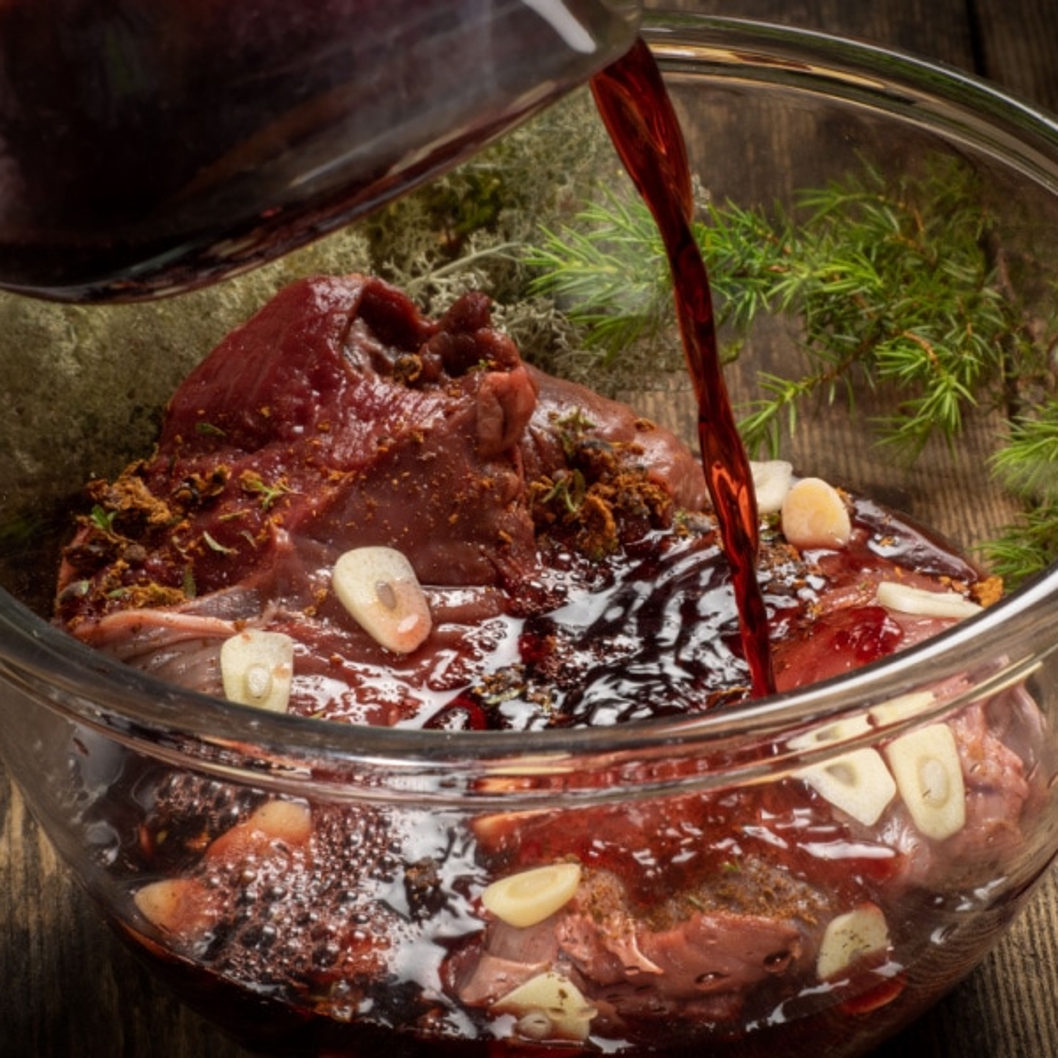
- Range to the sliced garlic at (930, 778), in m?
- It's 0.508 m away.
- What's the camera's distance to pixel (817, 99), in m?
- That's 0.633 m.
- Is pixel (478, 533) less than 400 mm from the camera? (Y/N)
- N
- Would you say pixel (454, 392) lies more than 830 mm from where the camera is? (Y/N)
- N
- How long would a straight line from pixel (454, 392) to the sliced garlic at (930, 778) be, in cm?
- Just about 15.9 cm.
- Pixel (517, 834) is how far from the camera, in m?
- 0.489 m or so.
